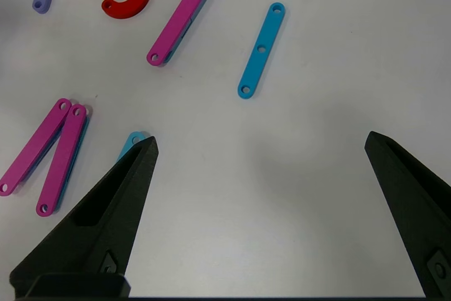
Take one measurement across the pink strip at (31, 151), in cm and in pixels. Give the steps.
Actual size ≈ 12.9 cm
Edges: (0, 195), (69, 100)
Size in the image = √((69 - 0)² + (195 - 100)²) = 117 px
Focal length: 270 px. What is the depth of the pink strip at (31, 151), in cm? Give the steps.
Distance = focal length × actual size / size in the image = 270 × 12.9 / 117 = 29.8 cm
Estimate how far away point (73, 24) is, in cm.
34.4
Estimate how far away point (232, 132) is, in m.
0.295
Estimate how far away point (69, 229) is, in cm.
7.6
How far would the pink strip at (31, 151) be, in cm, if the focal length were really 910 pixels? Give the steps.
Distance = focal length × actual size / size in the image = 910 × 12.9 / 117 = 100.3 cm
